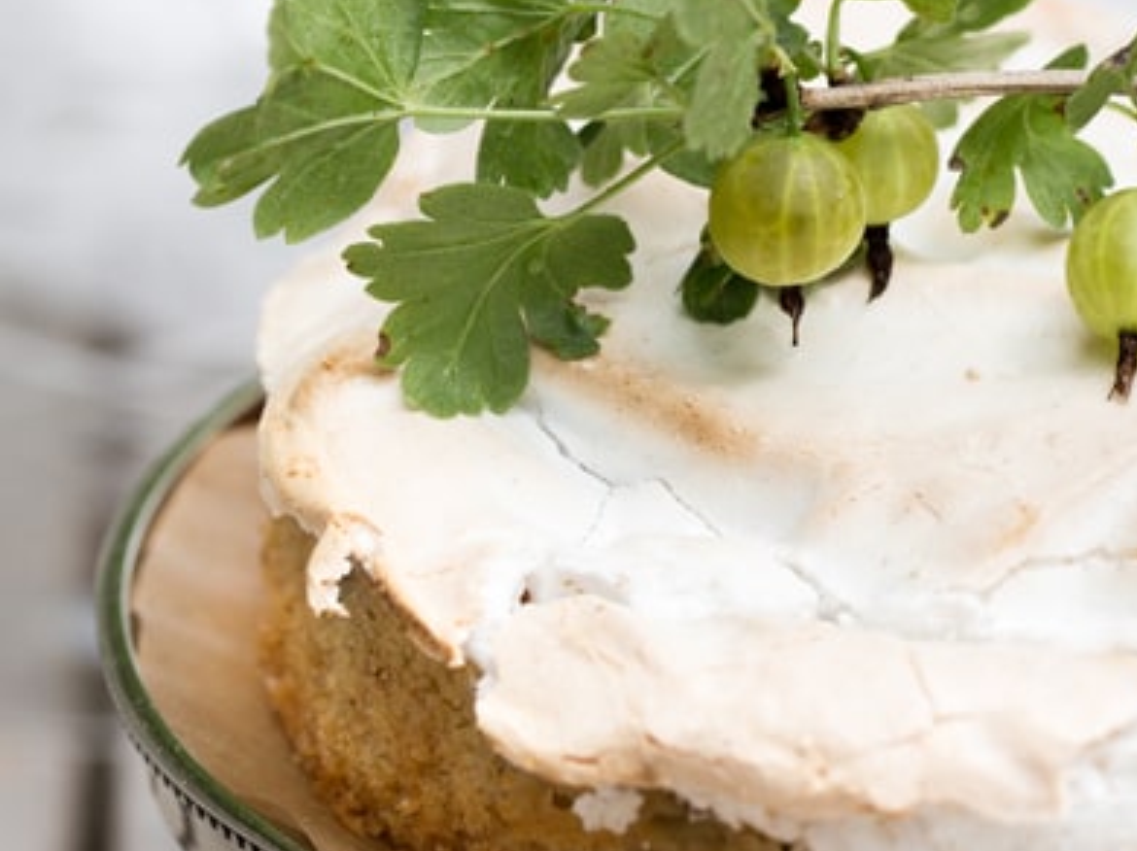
(1) Determine the physical width of the green leaf at column 488, row 289.
A: 3.1 cm B: 1.5 cm
Solution: A: 3.1 cm
